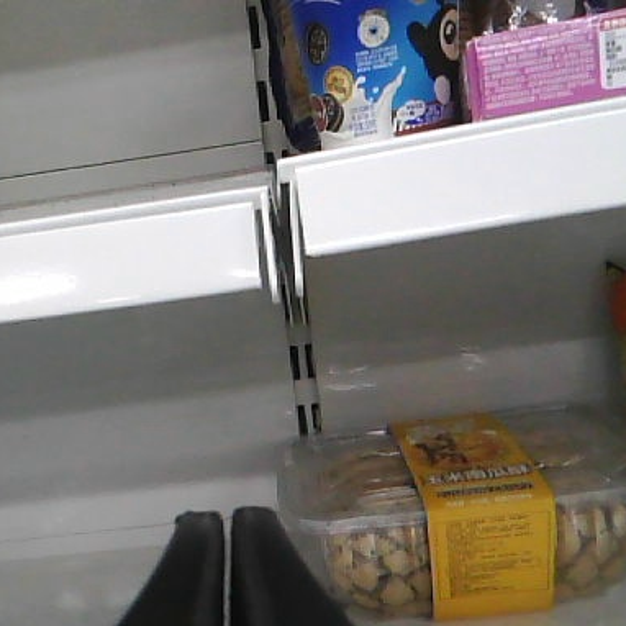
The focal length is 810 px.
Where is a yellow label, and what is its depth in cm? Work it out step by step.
Pixel: (487, 498)
Edges: (427, 526), (552, 498)
Size in the image = √((552 - 427)² + (526 - 498)²) = 128 px
Actual size ≈ 7.1 cm
Distance from the camera = focal length × actual size / size in the image = 810 × 7.1 / 128 = 44.9 cm
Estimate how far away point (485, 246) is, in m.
0.585
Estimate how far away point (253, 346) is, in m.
0.620
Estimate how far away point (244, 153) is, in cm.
58.8
